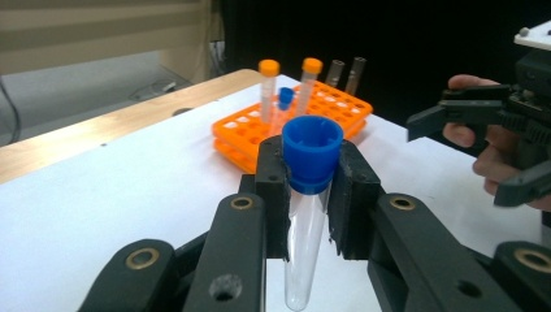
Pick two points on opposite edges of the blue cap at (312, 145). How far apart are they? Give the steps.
True span ≈ 2.5 cm
Edge pixels: (312, 116), (312, 194)
Apparent span = 194 - 116 = 78 px
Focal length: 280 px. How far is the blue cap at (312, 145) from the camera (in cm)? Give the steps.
Depth = focal length × true span / apparent span = 280 × 2.5 / 78 = 9.0 cm
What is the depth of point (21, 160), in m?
0.355
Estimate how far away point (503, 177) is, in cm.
25.8
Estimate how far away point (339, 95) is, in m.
0.473
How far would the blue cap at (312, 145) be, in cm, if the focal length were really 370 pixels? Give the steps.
Depth = focal length × true span / apparent span = 370 × 2.5 / 78 = 11.9 cm
